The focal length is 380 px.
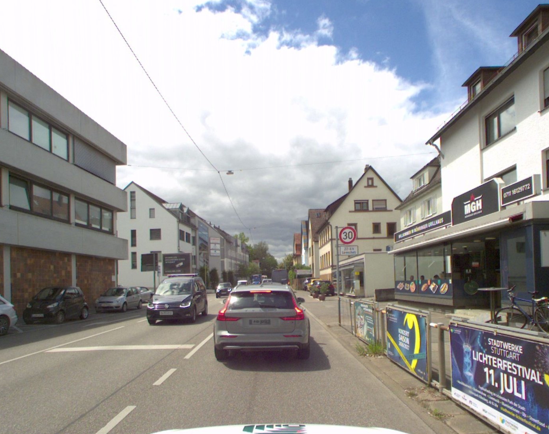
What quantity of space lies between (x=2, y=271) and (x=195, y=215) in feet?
158

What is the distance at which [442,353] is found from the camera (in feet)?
15.4

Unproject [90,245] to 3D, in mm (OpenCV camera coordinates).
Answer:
(-11626, 1867, 24071)

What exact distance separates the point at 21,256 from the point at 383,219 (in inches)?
1335

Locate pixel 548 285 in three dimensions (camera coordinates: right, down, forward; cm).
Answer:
(664, 167, 925)

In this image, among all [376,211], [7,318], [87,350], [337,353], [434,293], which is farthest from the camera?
[376,211]

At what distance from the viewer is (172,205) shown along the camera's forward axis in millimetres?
58130

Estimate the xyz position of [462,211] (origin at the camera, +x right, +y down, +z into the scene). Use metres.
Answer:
(6.34, -0.13, 13.25)

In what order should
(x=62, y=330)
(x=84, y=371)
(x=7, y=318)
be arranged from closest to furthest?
(x=84, y=371), (x=7, y=318), (x=62, y=330)

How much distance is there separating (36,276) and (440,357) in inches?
829

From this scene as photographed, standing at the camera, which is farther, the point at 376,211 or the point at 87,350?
the point at 376,211

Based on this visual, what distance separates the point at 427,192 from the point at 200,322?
22.8m

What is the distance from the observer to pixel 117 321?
15.9 metres

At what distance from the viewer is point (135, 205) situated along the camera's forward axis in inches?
2227

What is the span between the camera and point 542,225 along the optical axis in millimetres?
9487

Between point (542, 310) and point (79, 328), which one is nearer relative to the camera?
point (542, 310)

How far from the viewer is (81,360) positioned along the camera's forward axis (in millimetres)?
7291

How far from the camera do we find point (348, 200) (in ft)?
140

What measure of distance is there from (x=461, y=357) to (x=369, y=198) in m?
39.7

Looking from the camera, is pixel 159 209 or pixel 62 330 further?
pixel 159 209

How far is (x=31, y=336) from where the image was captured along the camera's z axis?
1186cm

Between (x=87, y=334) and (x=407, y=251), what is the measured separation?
1367 cm

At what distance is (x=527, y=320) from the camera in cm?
922
